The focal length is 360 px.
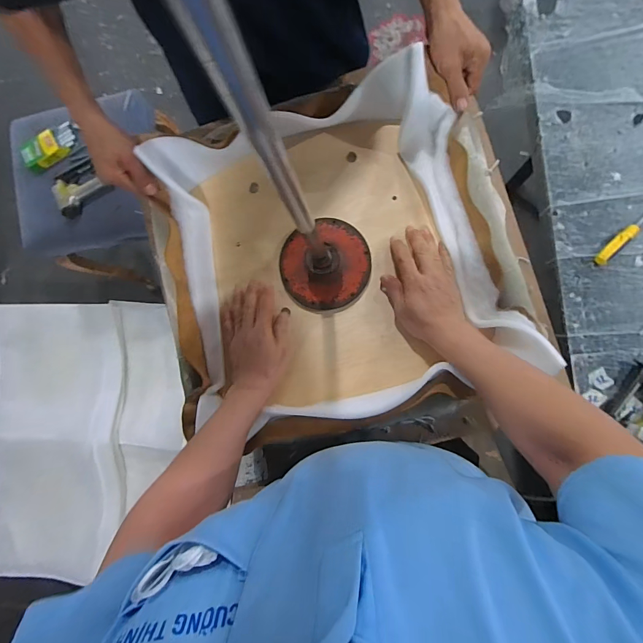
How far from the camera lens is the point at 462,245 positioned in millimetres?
551

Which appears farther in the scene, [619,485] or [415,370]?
[415,370]

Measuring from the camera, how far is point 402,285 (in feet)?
1.811

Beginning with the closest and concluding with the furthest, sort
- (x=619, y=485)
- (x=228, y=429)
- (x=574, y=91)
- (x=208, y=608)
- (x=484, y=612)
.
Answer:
(x=484, y=612), (x=208, y=608), (x=619, y=485), (x=228, y=429), (x=574, y=91)

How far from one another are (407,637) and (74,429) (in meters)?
1.732

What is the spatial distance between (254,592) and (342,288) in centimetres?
42.6

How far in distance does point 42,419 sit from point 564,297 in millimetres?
1956

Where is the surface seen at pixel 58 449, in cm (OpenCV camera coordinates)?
(-109.3, 53.2, 150.6)

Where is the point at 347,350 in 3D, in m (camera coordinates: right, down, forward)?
(0.042, 0.046, 0.582)

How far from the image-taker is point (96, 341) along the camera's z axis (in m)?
1.572

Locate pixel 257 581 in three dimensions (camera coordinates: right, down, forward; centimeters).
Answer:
(-4.0, 16.2, 22.6)

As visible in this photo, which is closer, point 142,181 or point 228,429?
point 228,429

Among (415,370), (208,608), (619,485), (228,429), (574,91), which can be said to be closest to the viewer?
(208,608)

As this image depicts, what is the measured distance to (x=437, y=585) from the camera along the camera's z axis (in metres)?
0.205

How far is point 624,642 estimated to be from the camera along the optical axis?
167mm

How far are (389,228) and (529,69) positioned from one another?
68.9 centimetres

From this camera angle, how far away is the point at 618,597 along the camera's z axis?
18.7cm

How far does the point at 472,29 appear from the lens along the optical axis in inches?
18.92

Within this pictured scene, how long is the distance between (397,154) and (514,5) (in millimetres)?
714

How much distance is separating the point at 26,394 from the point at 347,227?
1717 millimetres

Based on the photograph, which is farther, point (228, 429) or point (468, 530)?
point (228, 429)

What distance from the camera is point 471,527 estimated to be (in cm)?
23.7

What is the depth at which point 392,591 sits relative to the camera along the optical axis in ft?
0.674
